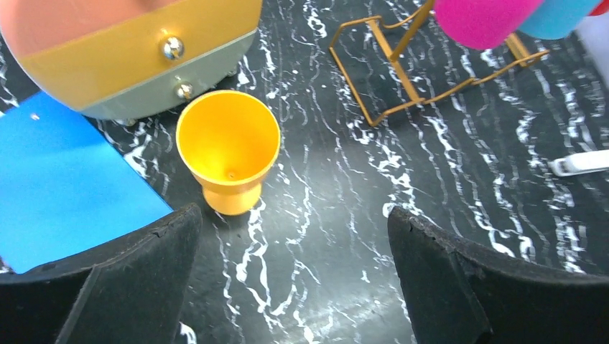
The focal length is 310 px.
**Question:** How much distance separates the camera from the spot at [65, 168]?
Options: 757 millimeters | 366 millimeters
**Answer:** 366 millimeters

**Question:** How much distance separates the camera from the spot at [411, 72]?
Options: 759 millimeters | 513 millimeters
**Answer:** 513 millimeters

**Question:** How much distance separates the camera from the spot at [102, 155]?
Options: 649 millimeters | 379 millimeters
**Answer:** 379 millimeters

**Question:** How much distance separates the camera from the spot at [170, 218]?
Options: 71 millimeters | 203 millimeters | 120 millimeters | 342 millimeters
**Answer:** 120 millimeters

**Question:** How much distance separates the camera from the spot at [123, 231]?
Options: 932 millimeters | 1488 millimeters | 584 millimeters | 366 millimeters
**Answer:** 366 millimeters

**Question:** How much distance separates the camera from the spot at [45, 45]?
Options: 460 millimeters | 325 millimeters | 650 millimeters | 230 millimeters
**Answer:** 230 millimeters

